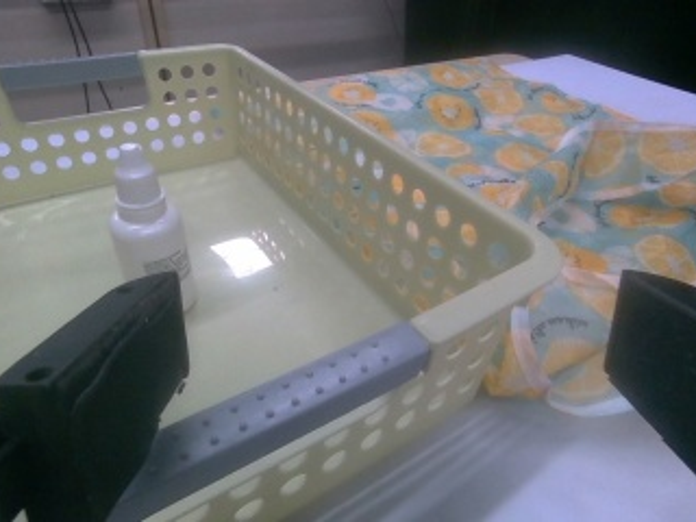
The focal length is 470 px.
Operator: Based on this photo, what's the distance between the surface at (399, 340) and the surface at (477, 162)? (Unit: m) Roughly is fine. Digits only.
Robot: 0.30
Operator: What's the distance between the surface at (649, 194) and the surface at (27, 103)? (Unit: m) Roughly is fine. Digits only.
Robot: 1.45
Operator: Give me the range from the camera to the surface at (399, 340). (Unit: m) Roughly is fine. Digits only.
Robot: 0.12
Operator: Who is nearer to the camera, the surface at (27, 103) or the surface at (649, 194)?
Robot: surface at (649, 194)
